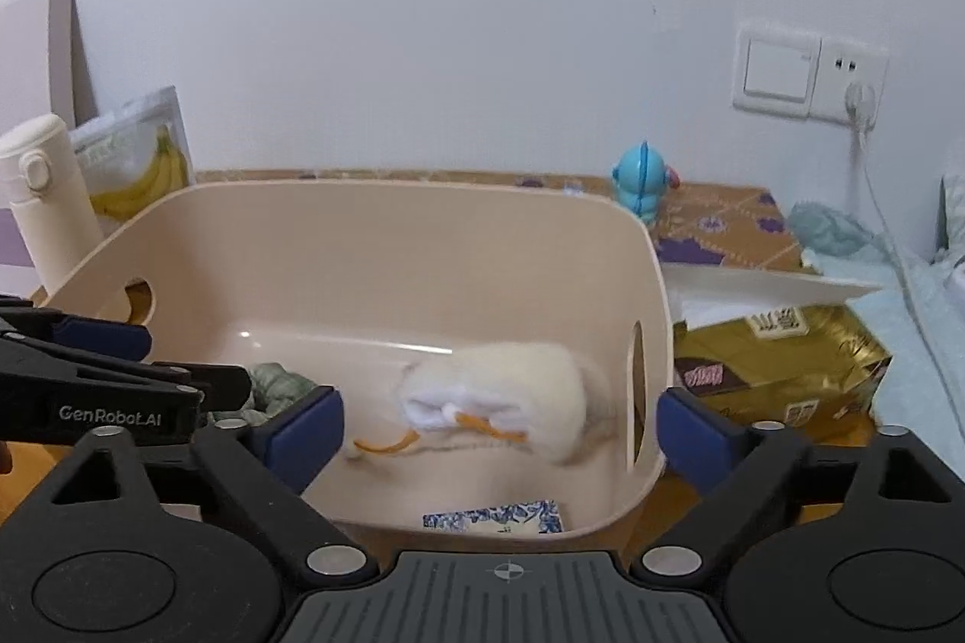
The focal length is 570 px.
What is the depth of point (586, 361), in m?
0.33
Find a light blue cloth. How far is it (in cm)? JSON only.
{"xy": [912, 399], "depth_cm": 30.1}
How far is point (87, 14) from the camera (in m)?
0.53
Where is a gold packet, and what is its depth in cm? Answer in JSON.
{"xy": [807, 368], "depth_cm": 26.2}
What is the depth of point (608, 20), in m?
0.50
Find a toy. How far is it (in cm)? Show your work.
Position in the image: (641, 176)
Opposite edges: (618, 161), (661, 195)
Apparent size = √((661 - 618)² + (195 - 161)²) = 55 px
Actual size ≈ 4.9 cm
Distance from the camera = focal length · actual size / apparent size = 570 · 4.9 / 55 = 50.8 cm
